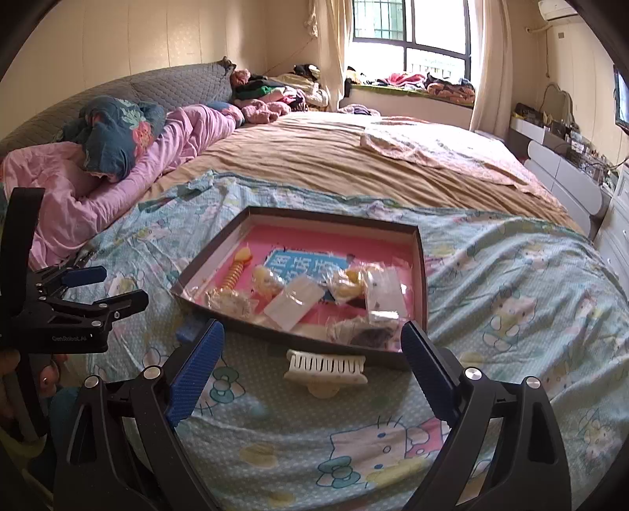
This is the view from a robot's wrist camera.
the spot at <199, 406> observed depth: 7.6 in
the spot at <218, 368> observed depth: 9.0 in
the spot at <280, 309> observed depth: 10.6 in
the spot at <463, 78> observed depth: 66.6 in
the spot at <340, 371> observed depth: 7.8 in
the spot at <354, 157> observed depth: 28.2 in
